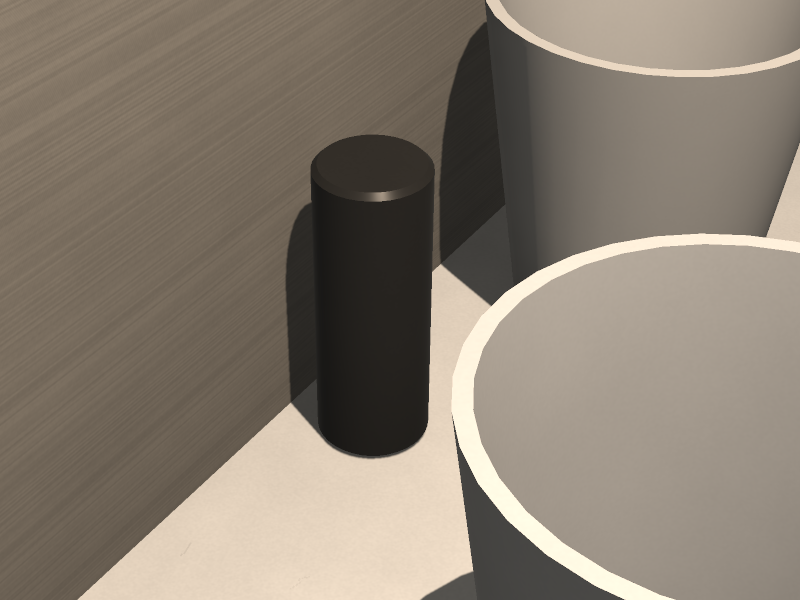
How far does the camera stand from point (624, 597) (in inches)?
7.10

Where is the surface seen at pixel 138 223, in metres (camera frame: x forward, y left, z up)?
(0.283, 0.049, 0.014)

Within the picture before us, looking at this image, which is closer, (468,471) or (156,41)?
(468,471)

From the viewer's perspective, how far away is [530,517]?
0.19m

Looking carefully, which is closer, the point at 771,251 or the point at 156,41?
the point at 771,251

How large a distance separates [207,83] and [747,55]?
5.74 inches

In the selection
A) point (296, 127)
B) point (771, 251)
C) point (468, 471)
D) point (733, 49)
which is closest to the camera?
point (468, 471)

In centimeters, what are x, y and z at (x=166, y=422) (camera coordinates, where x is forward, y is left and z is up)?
(31.3, 4.8, -2.5)

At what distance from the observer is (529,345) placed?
0.766ft

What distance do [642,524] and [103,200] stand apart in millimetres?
111

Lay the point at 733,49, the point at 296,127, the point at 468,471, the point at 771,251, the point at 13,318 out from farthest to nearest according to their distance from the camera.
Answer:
the point at 733,49, the point at 296,127, the point at 13,318, the point at 771,251, the point at 468,471

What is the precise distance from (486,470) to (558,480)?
0.06m

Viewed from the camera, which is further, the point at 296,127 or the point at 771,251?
the point at 296,127

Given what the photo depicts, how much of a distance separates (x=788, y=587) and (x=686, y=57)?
158 millimetres

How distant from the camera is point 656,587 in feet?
0.90

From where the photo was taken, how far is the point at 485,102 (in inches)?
15.53

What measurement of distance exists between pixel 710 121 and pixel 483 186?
0.349ft

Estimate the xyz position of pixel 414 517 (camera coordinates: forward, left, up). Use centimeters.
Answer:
(32.6, -0.3, -4.7)

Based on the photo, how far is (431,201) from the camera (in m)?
0.31

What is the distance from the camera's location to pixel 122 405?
11.72 inches

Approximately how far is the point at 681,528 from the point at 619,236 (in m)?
0.09

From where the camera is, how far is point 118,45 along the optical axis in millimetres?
261

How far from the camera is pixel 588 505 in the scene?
25.9cm
